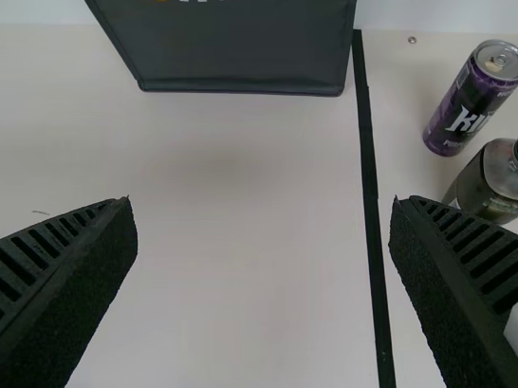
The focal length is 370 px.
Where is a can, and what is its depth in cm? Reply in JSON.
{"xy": [474, 99], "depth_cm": 39.3}
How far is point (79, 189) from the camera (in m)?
0.470
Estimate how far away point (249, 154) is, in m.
0.495
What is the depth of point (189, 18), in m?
0.391
